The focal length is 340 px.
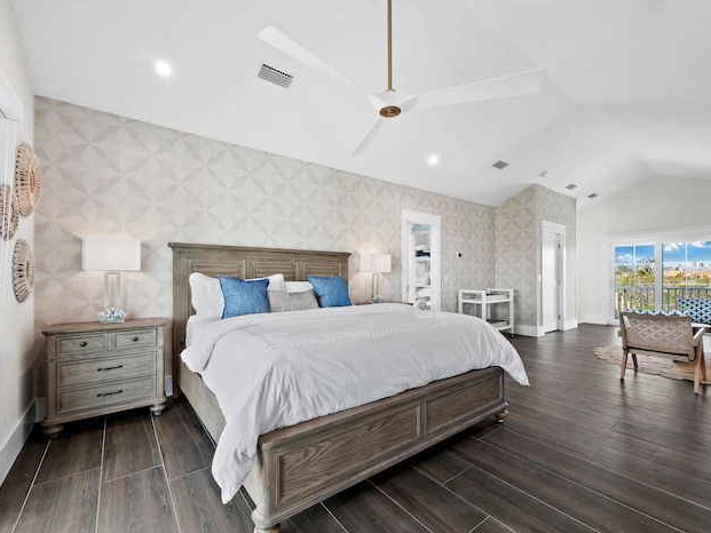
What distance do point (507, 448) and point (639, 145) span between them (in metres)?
5.60

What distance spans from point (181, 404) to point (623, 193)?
9097 millimetres

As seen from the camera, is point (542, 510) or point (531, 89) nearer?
point (542, 510)

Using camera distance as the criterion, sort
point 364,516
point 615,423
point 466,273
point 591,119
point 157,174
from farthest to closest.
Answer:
1. point 466,273
2. point 591,119
3. point 157,174
4. point 615,423
5. point 364,516

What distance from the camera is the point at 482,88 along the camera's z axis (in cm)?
218

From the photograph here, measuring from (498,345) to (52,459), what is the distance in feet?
10.3

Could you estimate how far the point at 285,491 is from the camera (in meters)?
1.53

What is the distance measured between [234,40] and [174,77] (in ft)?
2.12

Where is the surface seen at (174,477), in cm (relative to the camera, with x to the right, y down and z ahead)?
(-106, 124, 197)

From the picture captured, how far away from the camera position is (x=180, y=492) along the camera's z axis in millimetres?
1827

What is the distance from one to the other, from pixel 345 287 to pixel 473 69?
257 cm

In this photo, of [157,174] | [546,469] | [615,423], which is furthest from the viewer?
[157,174]

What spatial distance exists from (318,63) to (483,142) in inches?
129

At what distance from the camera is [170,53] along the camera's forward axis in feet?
8.81

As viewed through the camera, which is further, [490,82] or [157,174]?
[157,174]

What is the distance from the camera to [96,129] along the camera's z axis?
9.99ft

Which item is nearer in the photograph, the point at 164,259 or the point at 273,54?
the point at 273,54

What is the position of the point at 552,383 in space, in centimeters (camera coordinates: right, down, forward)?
(208, 124, 356)

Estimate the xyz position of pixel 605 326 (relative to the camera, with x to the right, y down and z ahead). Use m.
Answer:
(5.44, 1.31, 7.37)

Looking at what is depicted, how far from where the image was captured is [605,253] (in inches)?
301

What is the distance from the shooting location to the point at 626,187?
731cm

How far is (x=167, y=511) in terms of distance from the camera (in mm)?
1674

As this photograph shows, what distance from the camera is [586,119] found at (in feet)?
14.9
